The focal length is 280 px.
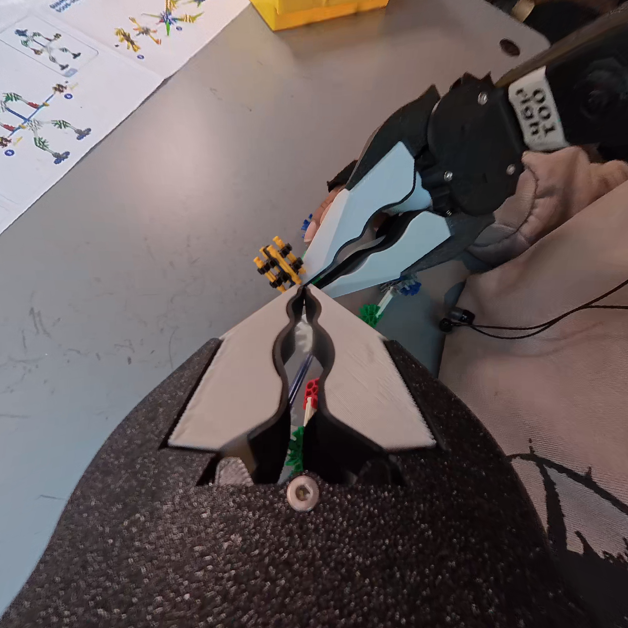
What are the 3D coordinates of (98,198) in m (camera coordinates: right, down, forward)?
(-0.187, -0.099, 0.237)

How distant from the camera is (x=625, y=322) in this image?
0.16 m

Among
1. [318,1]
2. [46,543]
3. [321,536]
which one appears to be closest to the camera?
[321,536]

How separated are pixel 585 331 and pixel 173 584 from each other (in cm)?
23.4

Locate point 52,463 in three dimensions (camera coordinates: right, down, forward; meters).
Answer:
(-0.175, 0.099, 0.180)

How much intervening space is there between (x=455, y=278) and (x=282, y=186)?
0.673 feet

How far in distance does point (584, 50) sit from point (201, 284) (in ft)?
0.81

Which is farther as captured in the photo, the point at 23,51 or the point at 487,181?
the point at 23,51

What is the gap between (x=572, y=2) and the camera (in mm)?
914

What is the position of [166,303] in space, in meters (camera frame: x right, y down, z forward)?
(-0.122, -0.009, 0.225)

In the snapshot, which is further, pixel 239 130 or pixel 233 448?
pixel 239 130

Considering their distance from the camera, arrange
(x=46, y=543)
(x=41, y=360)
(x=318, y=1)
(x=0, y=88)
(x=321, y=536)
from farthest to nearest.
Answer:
(x=318, y=1) > (x=0, y=88) > (x=41, y=360) > (x=46, y=543) > (x=321, y=536)

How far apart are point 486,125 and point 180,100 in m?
0.29

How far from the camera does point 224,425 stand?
0.07 m

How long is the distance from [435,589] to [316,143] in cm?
34.8

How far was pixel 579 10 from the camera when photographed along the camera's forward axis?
3.021 ft

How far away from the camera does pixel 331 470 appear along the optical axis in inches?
7.99

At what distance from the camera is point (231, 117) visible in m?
0.29

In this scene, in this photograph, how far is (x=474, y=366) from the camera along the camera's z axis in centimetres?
23.1

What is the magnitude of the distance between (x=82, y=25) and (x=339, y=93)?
0.891 feet

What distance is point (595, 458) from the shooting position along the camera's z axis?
14.1cm

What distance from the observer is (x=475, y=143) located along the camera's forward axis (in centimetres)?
16.4

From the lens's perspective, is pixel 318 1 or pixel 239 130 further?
pixel 318 1
